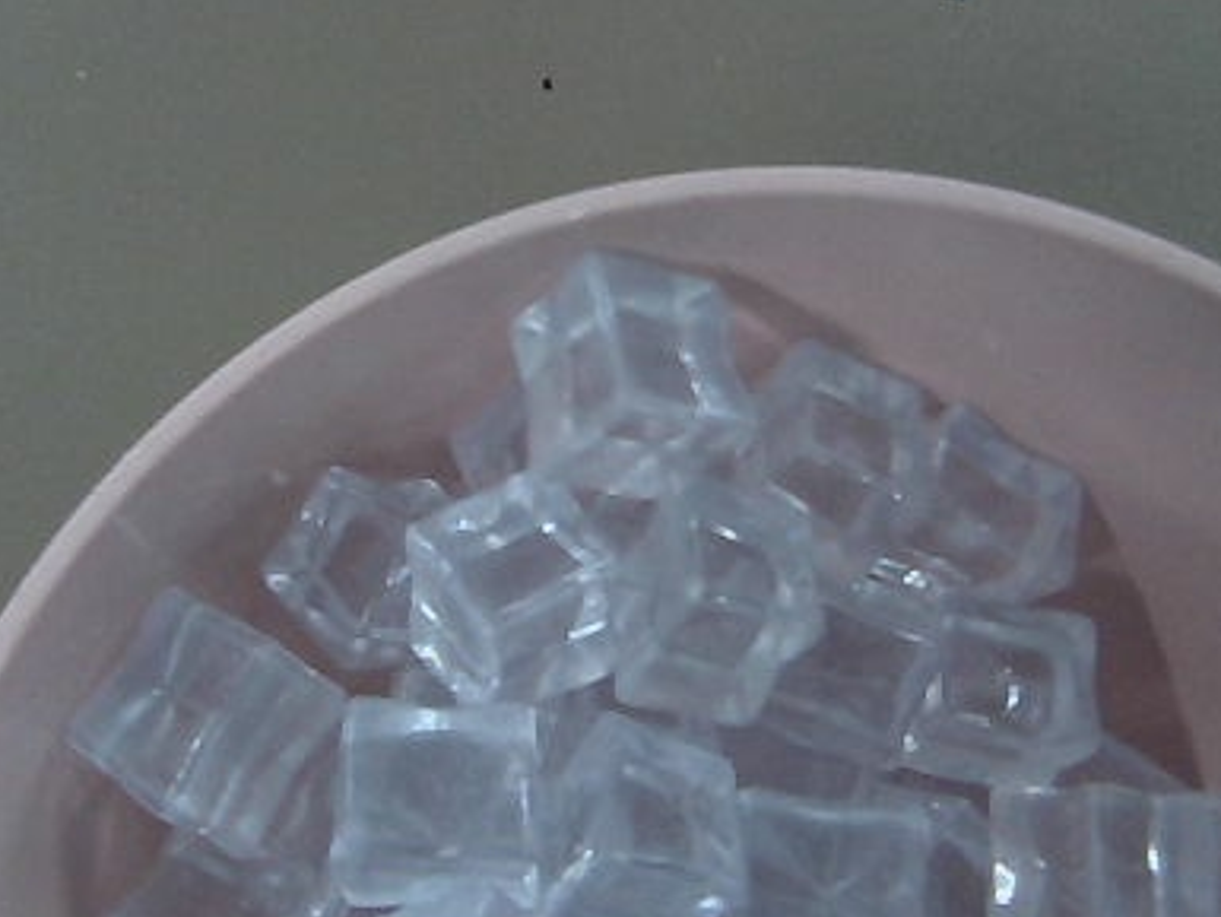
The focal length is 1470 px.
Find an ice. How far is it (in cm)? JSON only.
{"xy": [429, 778], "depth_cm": 18.6}
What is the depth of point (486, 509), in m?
0.185
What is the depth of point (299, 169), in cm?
28.1
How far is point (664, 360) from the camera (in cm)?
18.3
